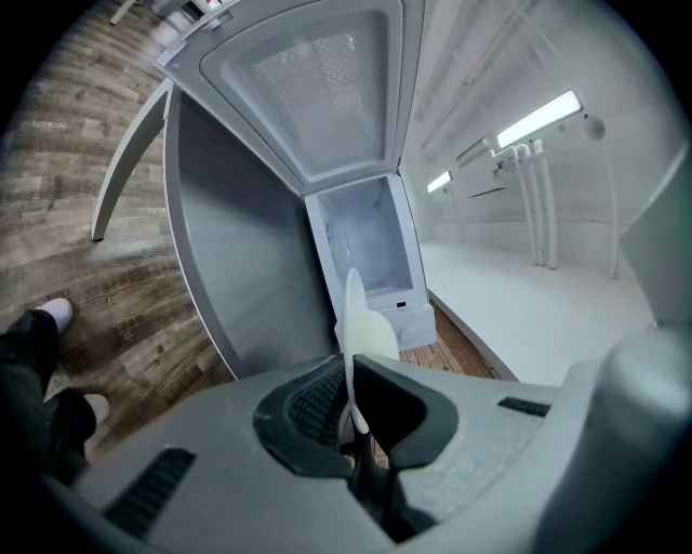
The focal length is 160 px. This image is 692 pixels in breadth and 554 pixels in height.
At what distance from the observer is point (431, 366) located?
0.872 metres

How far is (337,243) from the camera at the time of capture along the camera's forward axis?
1.694 ft

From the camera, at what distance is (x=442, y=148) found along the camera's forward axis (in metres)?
3.029

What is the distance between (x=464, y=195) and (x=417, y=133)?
3.060m

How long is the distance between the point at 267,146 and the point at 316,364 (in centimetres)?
28.7

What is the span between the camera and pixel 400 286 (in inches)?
17.19

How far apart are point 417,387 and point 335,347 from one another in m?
0.392

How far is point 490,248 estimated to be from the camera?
2.369 metres

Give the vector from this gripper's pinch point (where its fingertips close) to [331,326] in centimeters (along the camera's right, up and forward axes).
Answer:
(-5.1, -8.4, 32.0)

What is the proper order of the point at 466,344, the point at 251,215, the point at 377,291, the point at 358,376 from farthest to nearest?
1. the point at 466,344
2. the point at 377,291
3. the point at 251,215
4. the point at 358,376

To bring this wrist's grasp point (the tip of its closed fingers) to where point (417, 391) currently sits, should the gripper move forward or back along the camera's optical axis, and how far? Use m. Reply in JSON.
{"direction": "back", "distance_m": 0.051}

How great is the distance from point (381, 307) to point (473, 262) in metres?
2.357

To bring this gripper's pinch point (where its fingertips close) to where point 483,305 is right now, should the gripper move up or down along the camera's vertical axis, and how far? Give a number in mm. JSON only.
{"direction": "down", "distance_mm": 181}

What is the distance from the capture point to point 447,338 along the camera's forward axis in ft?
3.449

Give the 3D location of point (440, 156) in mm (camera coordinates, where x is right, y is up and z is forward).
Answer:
(2333, 2993, 3241)

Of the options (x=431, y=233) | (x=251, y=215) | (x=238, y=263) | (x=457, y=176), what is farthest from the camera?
(x=431, y=233)

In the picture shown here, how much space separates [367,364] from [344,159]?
0.344m

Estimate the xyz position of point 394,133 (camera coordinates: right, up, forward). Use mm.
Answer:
(79, 241, 220)

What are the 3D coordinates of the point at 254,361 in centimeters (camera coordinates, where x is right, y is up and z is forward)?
(-9.9, -9.2, 14.9)

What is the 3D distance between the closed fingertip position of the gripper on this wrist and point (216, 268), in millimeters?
147

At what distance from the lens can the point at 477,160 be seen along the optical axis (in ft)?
5.893

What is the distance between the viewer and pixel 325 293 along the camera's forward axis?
17.58 inches

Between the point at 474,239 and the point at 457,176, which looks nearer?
the point at 457,176

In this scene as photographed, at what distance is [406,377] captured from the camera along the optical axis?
71 mm

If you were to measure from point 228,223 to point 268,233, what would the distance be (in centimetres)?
8.0

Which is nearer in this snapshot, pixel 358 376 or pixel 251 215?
pixel 358 376

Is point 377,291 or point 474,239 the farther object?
point 474,239
